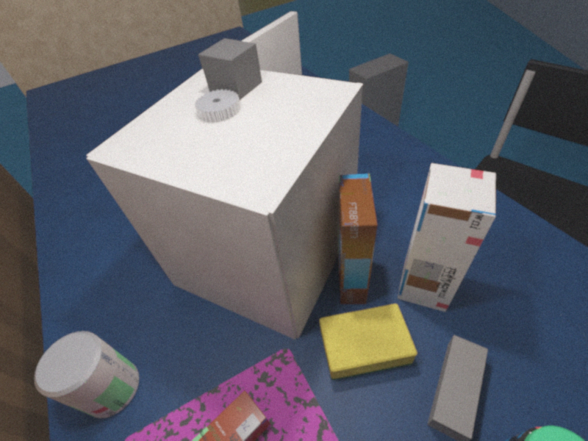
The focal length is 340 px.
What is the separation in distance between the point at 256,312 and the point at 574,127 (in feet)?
4.27

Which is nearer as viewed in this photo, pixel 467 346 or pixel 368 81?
pixel 467 346

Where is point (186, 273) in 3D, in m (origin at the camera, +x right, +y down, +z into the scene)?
(-0.160, 0.079, 0.502)

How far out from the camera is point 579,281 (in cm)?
51.0

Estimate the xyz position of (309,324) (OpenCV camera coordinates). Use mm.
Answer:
(24, 156, 505)

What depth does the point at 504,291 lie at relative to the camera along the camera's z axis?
51.1 cm

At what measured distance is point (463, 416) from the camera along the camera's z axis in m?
0.38

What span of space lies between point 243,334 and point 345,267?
18.9cm

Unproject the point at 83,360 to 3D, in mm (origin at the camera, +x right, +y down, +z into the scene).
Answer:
(-241, 160, 386)

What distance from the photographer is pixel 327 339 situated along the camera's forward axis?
1.468ft

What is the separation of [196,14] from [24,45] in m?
0.57

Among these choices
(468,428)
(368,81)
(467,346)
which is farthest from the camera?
(368,81)

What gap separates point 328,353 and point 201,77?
16.48 inches

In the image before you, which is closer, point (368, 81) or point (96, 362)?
point (96, 362)

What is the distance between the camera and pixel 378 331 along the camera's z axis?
448 millimetres

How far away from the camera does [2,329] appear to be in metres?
0.83

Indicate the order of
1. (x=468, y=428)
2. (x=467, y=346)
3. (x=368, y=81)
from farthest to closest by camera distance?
(x=368, y=81), (x=467, y=346), (x=468, y=428)

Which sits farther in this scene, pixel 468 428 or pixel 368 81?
pixel 368 81

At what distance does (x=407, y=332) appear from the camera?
0.44 meters

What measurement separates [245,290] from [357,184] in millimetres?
200

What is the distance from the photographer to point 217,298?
1.694ft

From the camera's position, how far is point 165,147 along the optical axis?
373mm

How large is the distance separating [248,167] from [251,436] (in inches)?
12.29
